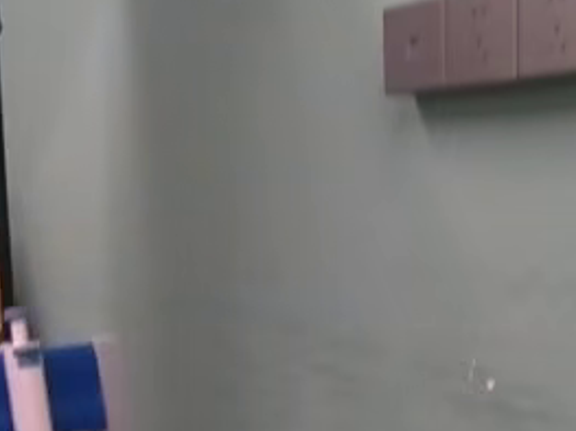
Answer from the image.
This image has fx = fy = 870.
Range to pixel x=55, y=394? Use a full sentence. From the viewpoint of this photo, pixel x=55, y=394 is 67.0 cm away.
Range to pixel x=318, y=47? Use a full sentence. From the viewpoint of this photo, pixel x=318, y=47 is 102.7 cm away.
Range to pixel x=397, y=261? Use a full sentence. From the viewpoint of this photo, pixel x=397, y=261 is 93.4 cm away.
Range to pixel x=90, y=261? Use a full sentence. From the viewpoint of this photo, pixel x=90, y=261 is 160.9 cm away.
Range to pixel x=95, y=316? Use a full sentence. From the viewpoint of this photo, pixel x=95, y=316 is 162.0 cm away.
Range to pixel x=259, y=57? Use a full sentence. From the viewpoint of this photo, pixel x=259, y=57 is 112.6 cm away.
